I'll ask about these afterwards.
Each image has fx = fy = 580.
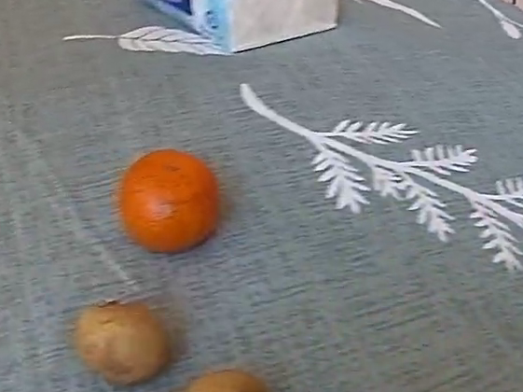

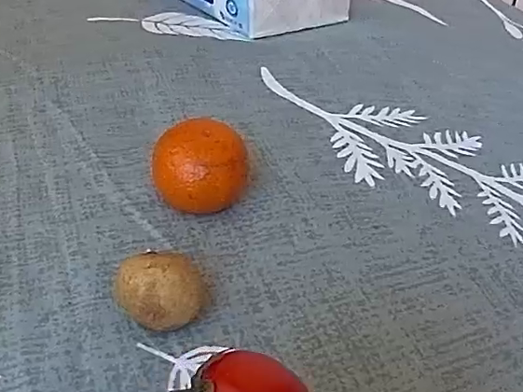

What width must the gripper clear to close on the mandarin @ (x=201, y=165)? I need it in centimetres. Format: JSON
{"answer_cm": 3.9}
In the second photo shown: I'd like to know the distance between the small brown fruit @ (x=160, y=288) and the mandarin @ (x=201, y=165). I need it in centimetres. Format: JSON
{"answer_cm": 6.1}
